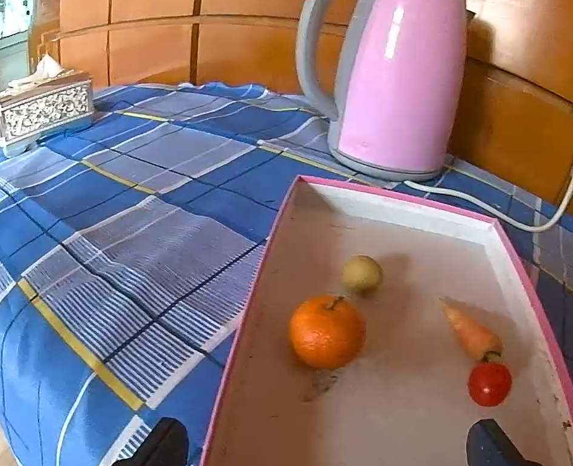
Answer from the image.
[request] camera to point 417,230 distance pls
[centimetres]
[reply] ~31.9 cm
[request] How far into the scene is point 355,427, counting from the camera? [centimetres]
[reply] ~16.1 cm
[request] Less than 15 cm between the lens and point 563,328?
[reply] nope
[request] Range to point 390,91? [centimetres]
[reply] ~36.2 cm
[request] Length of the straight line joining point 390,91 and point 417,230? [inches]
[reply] ~6.1 in
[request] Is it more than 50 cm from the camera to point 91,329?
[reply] nope
